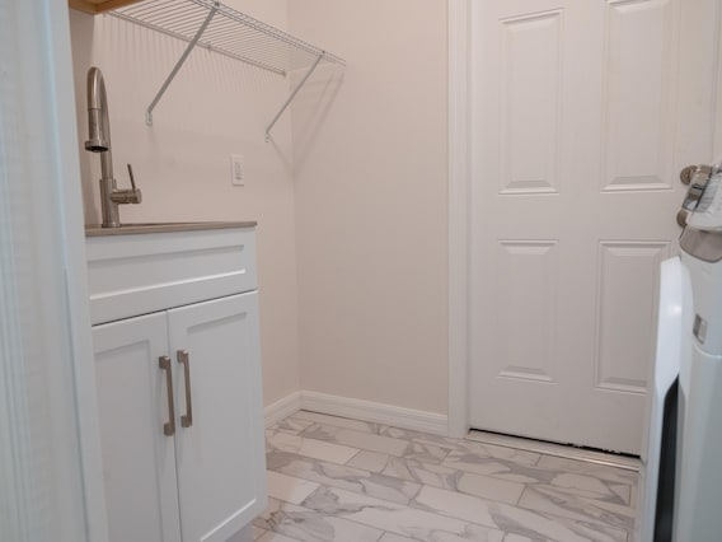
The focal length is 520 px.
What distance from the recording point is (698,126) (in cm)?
168

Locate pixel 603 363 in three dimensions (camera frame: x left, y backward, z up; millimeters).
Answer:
(-874, -1890, -333)

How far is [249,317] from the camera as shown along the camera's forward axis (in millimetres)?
1361

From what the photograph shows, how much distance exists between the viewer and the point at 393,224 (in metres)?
2.14

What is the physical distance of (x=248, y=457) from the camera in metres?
1.36

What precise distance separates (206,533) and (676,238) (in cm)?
167

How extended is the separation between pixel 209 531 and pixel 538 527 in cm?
91

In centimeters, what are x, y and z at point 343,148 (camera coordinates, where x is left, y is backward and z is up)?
(7, -220, 52)

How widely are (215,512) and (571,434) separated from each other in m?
1.34

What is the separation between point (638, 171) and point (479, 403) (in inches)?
41.2

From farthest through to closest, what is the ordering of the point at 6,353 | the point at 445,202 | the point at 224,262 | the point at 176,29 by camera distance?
the point at 445,202, the point at 176,29, the point at 224,262, the point at 6,353

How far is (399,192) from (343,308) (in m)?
0.57

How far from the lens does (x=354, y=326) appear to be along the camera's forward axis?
2283 millimetres

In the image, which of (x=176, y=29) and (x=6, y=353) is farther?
(x=176, y=29)

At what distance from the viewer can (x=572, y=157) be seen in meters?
1.86

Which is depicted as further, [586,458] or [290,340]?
[290,340]

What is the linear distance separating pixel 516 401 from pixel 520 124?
1059mm

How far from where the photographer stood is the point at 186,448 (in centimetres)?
118

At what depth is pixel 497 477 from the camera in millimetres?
1780

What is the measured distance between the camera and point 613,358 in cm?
187

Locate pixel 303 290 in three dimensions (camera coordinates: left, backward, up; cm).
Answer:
(26, -238, -9)

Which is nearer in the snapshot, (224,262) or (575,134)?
(224,262)

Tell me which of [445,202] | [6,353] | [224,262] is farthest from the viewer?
[445,202]
